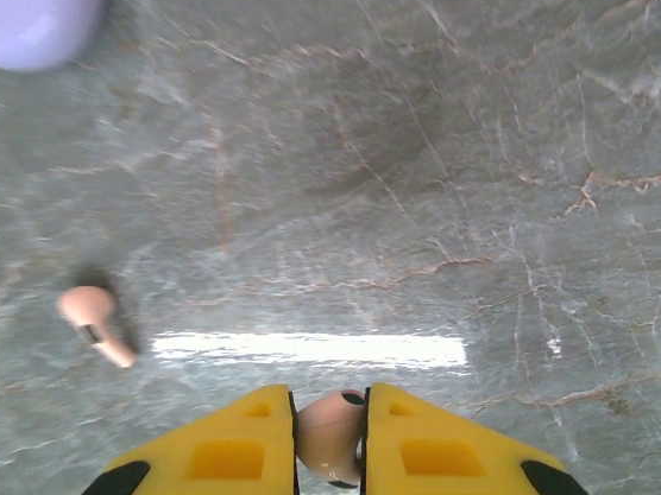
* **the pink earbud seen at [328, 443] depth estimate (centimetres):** 8.8
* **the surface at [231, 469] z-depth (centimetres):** 7.2
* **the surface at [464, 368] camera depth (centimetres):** 15.3
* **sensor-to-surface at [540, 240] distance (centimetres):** 13.6
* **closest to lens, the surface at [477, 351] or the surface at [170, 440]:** surface at [170, 440]
